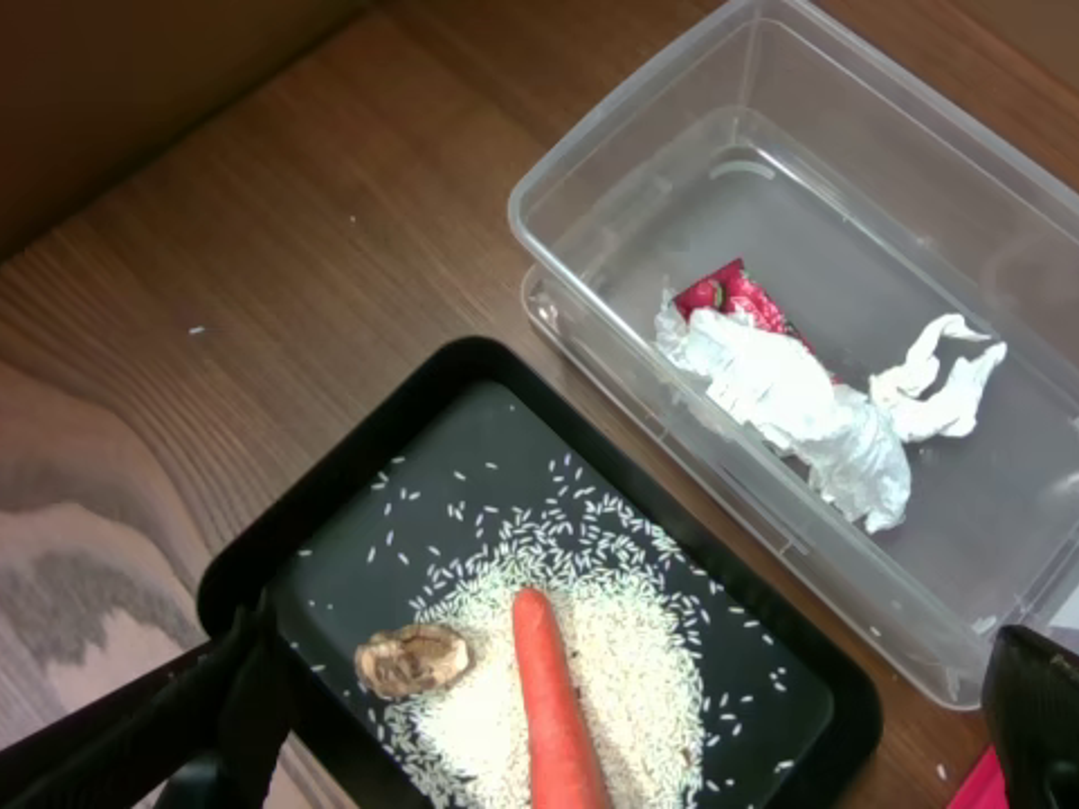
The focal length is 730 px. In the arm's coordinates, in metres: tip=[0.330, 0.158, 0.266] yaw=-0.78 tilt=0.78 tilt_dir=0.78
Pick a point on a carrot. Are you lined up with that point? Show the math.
Carrot: at (538, 661)
Where the gripper would land if lowered straight down: (622, 651)
Gap right in the picture ≈ -0.039 m
Gap up in the picture ≈ -0.005 m
Picture right, in the arm's axes = (cos(yaw), sin(yaw)) = (cos(-0.78), sin(-0.78)) = (0.711, -0.703)
Picture up, in the arm's axes = (-sin(yaw), cos(yaw)) = (0.703, 0.711)
Move = gap right × picture right + gap up × picture up = -0.039 × (0.711, -0.703) + (-0.005) × (0.703, 0.711) = (-0.031, 0.024) m
New position = tip + move = (0.330, 0.158) + (-0.031, 0.024) = (0.299, 0.182) m
Distance to move = √((-0.031)² + 0.024²) = 0.039 m
Lined up (within 0.02 m)? 0.039 ≥ 0.02, so no
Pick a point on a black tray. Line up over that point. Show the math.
Black tray: at (473, 414)
Where the gripper would land if lowered straight down: (622, 651)
Gap right in the picture ≈ -0.082 m
Gap up in the picture ≈ 0.120 m
Picture right, in the arm's axes = (cos(yaw), sin(yaw)) = (cos(-0.78), sin(-0.78)) = (0.711, -0.703)
Picture up, in the arm's axes = (-sin(yaw), cos(yaw)) = (0.703, 0.711)
Move = gap right × picture right + gap up × picture up = -0.082 × (0.711, -0.703) + 0.120 × (0.703, 0.711) = (0.026, 0.143) m
New position = tip + move = (0.330, 0.158) + (0.026, 0.143) = (0.356, 0.301) m
Distance to move = √(0.026² + 0.143²) = 0.145 m
Lined up already (within 0.02 m)? 0.145 ≥ 0.02, so no
